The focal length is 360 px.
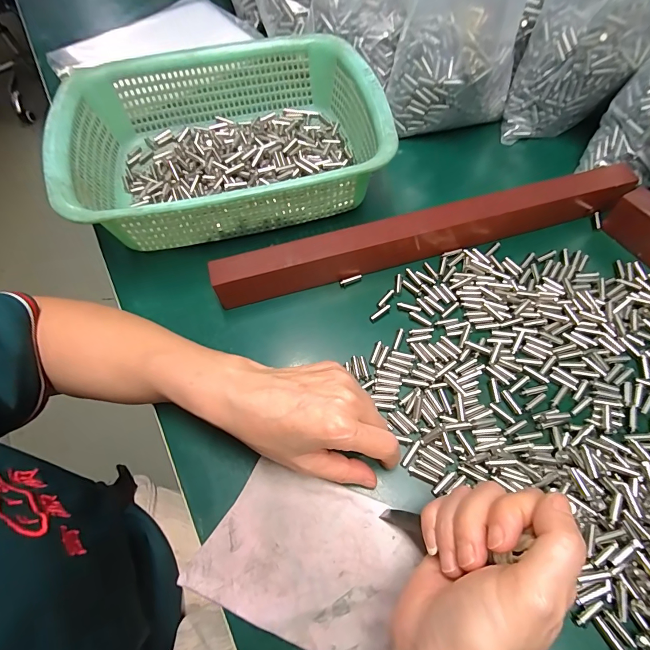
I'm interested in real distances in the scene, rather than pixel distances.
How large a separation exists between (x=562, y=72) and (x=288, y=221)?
315mm

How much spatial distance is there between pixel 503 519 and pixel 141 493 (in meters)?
0.399

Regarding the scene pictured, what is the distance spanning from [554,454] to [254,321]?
25.4 centimetres

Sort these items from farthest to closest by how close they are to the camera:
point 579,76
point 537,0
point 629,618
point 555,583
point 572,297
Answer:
point 537,0, point 579,76, point 572,297, point 629,618, point 555,583

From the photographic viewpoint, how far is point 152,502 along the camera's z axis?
1.343ft

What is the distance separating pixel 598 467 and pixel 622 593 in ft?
0.234

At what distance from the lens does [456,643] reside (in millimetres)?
138

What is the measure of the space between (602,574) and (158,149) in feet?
1.786

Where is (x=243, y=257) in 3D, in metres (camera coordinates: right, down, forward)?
(-0.068, -0.056, 0.315)

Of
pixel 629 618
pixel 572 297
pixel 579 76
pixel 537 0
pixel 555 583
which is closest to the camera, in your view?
pixel 555 583

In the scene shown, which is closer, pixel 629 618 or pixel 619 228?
pixel 629 618

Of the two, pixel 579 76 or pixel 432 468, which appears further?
pixel 579 76

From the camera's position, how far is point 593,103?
38.5 centimetres

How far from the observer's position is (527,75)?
0.400 m

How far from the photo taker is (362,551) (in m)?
0.230

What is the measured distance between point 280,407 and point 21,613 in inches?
5.63

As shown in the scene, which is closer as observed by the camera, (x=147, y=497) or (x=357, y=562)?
(x=357, y=562)

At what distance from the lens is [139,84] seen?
16.00 inches

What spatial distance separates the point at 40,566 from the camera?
175mm

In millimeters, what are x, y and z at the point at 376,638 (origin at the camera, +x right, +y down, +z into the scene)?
(31, 187, 206)

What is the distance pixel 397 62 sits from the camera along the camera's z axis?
1.325 ft

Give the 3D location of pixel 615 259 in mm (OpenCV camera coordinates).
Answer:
(271, -60, 329)

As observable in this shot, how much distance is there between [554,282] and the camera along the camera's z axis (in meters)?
0.321
